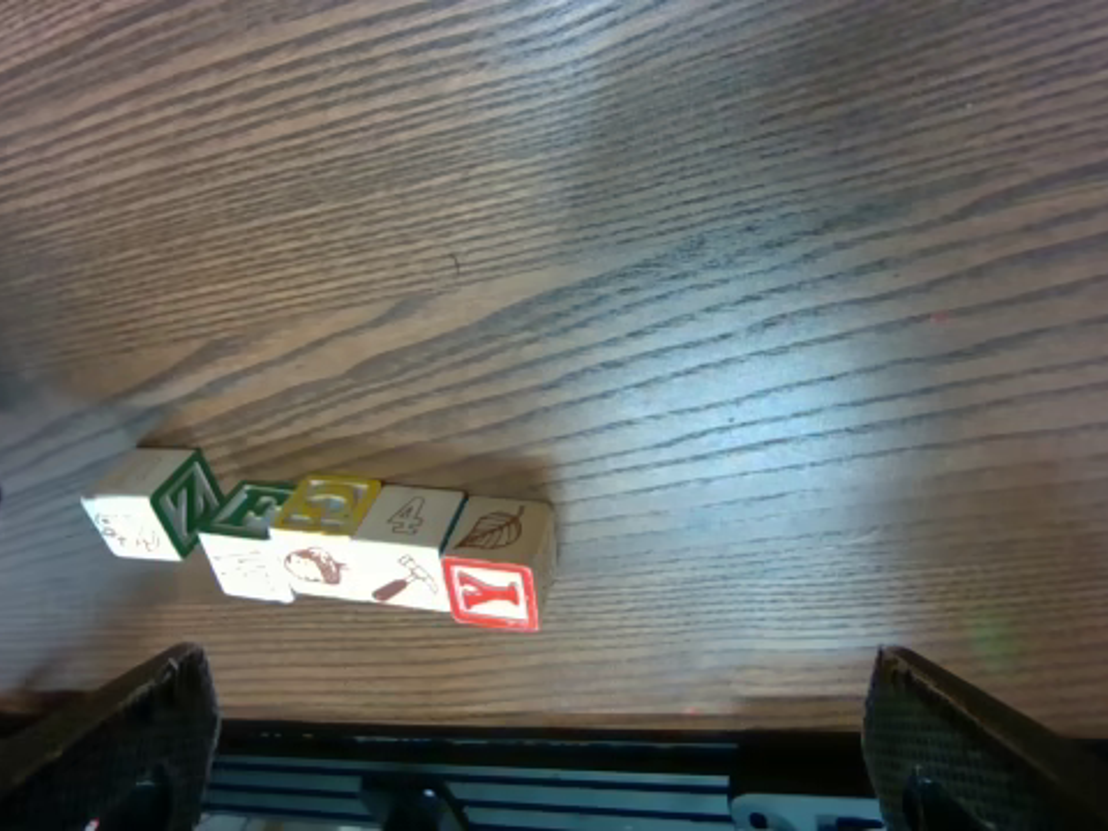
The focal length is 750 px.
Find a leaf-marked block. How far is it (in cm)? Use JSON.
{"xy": [151, 504], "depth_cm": 26.0}
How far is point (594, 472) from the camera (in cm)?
24.0
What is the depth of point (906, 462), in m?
0.21
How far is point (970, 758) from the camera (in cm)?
7.3
